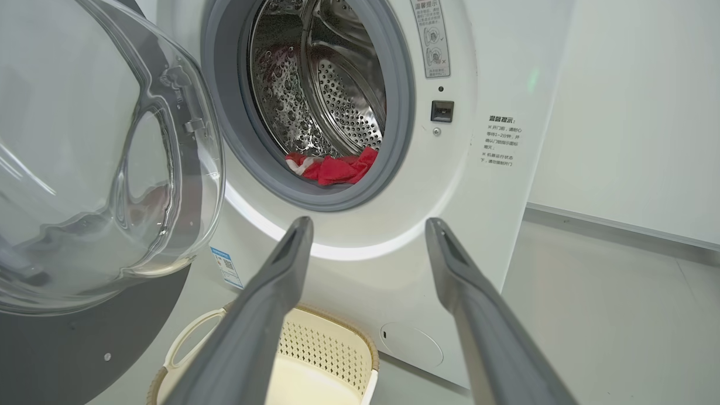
Where in the image do you see the steel drum, and how far from the camera (in cm)?
(335, 99), 71.6cm
